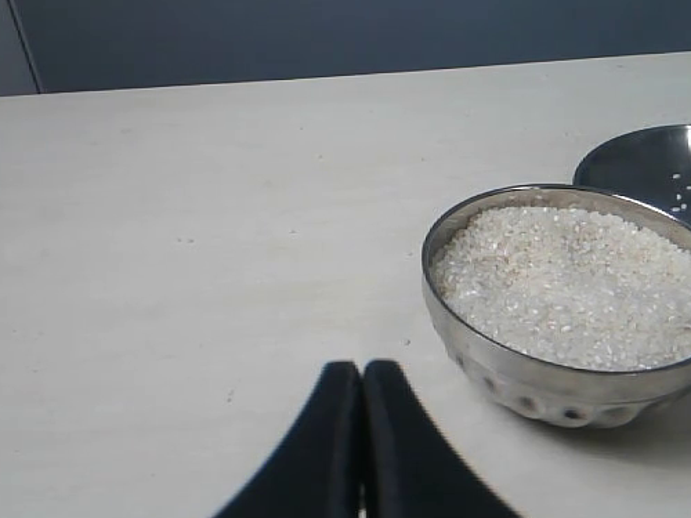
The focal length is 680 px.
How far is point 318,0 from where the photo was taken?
3.034ft

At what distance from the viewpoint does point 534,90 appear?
66.2cm

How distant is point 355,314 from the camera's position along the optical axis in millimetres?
403

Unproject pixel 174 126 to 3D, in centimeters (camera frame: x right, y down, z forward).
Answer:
(-15.6, -12.1, 62.0)

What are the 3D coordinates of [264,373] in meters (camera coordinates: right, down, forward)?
(-0.043, 0.061, 0.368)

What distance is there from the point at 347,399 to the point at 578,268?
302 millimetres

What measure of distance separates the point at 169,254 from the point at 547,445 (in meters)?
0.27

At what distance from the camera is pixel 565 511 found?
29.7cm

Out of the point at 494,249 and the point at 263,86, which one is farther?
the point at 263,86

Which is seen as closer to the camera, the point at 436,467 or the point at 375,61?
the point at 436,467

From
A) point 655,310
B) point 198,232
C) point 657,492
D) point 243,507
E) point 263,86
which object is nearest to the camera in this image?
point 243,507

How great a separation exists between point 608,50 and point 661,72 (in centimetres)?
32.8

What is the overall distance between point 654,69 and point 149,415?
611mm

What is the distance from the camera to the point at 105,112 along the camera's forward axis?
647mm

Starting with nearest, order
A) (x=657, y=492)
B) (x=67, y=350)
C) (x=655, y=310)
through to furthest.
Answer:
(x=657, y=492) → (x=655, y=310) → (x=67, y=350)

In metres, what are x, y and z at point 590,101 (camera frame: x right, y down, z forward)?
(0.232, -0.149, 0.638)

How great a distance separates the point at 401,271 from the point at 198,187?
0.19 meters

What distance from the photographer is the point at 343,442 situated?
0.09 metres

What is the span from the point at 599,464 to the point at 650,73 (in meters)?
0.51

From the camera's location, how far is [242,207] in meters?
0.50

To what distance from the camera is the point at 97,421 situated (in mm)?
346

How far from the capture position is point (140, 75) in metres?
0.98

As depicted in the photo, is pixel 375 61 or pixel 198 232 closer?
pixel 198 232
